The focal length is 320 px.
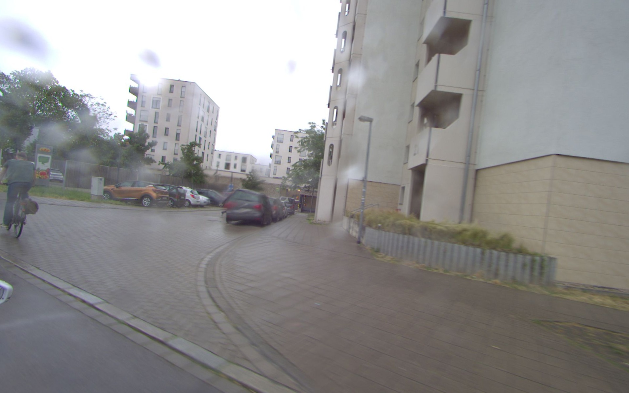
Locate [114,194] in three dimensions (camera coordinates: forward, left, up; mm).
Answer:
(20121, 12528, 677)

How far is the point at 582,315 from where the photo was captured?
5.73m

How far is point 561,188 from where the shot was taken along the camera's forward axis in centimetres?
809

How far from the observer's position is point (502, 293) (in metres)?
6.76

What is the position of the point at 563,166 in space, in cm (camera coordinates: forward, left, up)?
(809, -620, 93)

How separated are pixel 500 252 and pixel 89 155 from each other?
52.9m

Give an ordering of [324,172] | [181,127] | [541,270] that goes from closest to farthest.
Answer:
[541,270] → [324,172] → [181,127]

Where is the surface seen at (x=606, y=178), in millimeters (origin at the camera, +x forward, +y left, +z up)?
(8083, -7272, 650)

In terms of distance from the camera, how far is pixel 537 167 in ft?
28.7

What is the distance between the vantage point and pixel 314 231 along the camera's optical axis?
1564 cm

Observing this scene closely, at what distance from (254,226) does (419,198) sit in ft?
26.3

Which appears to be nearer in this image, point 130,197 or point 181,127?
point 130,197

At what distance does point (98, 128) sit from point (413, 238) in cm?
4962

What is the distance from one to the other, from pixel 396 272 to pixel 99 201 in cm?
1690

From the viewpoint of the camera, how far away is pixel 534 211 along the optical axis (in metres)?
8.65

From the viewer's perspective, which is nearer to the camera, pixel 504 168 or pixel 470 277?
pixel 470 277

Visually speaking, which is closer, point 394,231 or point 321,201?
point 394,231

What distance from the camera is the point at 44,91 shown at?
207 ft

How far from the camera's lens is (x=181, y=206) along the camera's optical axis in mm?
24194

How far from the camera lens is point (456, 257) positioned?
337 inches

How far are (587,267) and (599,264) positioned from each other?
284mm

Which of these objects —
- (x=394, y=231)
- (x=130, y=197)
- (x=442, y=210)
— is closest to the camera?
(x=394, y=231)

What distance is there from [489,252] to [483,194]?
3.90m
